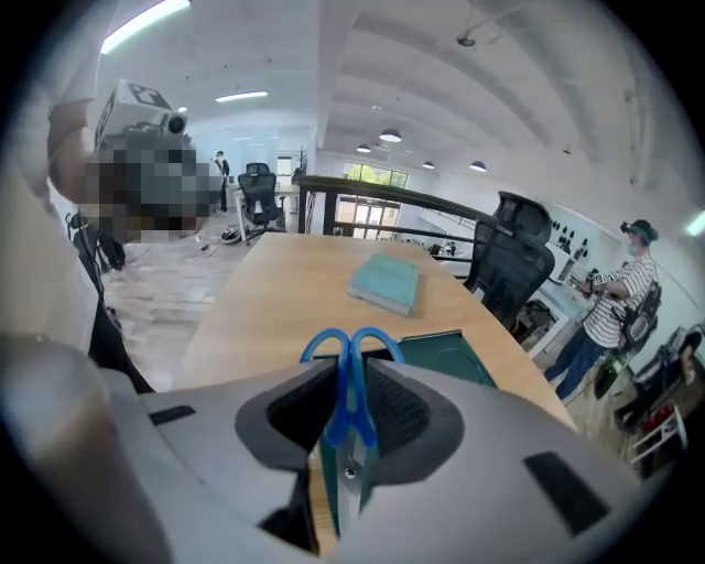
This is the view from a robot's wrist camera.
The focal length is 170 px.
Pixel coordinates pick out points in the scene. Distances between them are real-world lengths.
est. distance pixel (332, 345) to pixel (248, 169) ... 232.7 centimeters
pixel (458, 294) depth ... 51.3 centimeters
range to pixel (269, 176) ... 177.6 centimeters
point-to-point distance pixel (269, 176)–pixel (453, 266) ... 236.0 centimeters
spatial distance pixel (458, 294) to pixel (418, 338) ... 38.1 centimeters
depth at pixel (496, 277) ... 69.6 centimeters
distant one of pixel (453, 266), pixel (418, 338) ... pixel (453, 266)
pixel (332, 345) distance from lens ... 30.1 centimeters
